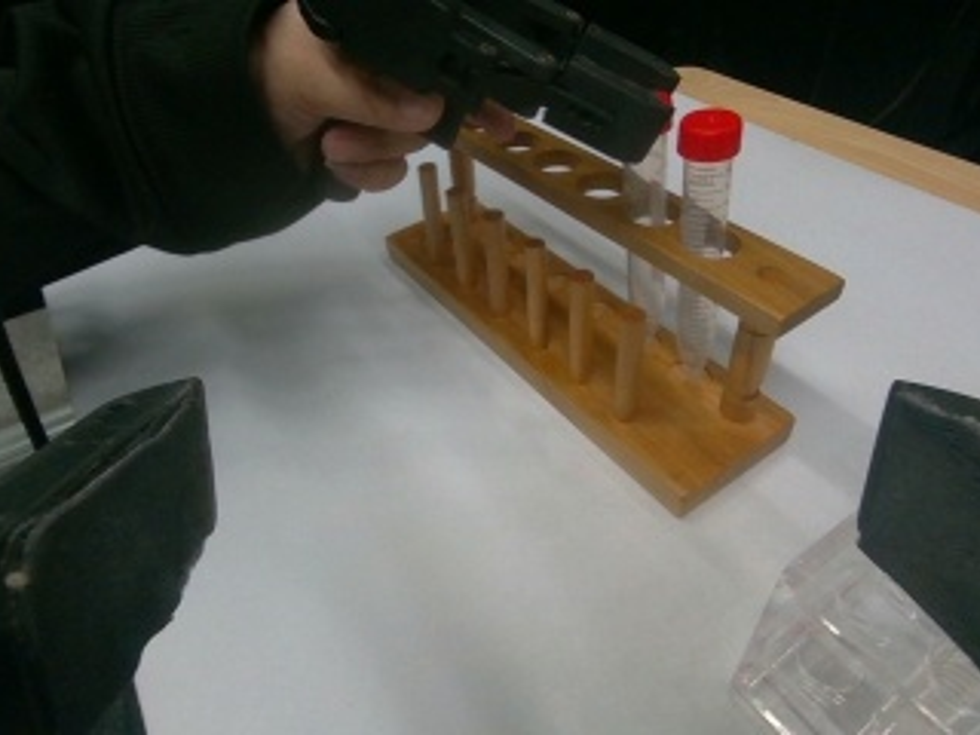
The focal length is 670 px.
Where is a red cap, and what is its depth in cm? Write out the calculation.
Location: (708, 127)
Edges: (681, 134), (739, 134)
Size in pixels = 739 − 681 = 58 px
Physical size ≈ 1.9 cm
Depth = focal length × physical size / size in pixels = 670 × 1.9 / 58 = 21.9 cm
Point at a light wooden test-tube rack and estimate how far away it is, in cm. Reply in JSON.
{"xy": [687, 430], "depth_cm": 27.7}
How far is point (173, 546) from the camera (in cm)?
7.6
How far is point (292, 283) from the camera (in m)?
0.407
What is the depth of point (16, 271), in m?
0.292
